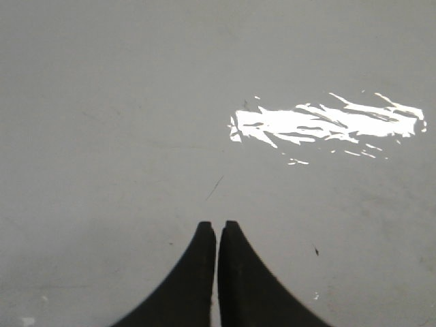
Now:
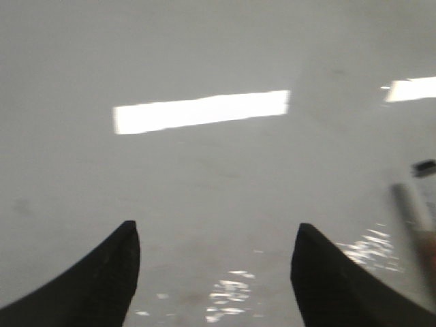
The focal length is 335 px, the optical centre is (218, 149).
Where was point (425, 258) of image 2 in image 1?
out of view
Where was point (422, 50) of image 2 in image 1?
out of view
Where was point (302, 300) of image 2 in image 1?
on the gripper
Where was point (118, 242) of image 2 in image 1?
on the gripper
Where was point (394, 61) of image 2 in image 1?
out of view
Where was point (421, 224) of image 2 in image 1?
out of view
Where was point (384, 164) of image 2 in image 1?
out of view
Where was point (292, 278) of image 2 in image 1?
on the gripper
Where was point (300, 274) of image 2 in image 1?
on the gripper
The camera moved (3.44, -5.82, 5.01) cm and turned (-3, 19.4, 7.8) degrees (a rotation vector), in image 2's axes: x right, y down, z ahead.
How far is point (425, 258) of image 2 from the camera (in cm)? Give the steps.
In image 1: out of view, so can't triangulate
Depth ≈ 21.7 cm
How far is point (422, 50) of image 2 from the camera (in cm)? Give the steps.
In image 1: out of view, so can't triangulate
Depth ≈ 29.0 cm
